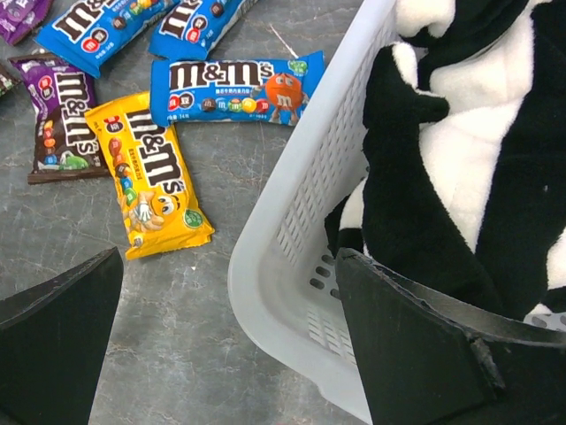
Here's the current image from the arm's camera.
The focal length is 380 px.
* **Euclidean distance to the yellow bag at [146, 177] from fingertips (mm):** 143
